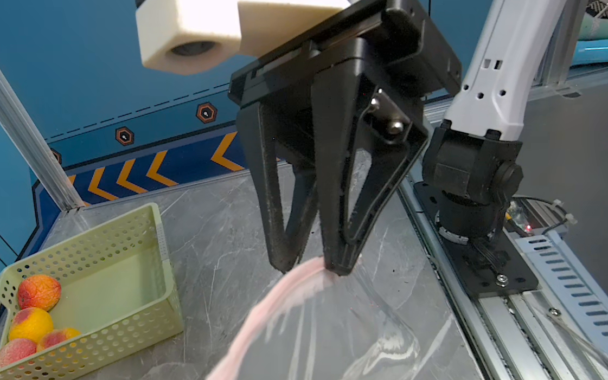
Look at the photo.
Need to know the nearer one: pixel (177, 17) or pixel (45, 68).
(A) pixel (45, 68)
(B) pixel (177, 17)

(B)

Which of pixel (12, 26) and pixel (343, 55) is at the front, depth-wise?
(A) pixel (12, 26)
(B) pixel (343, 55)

(B)

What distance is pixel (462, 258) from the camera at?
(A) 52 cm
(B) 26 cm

(A)

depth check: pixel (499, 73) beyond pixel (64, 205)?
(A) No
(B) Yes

(A)

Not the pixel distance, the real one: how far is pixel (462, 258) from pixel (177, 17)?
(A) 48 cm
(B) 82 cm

(A)

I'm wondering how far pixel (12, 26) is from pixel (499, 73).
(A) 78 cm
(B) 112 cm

(A)

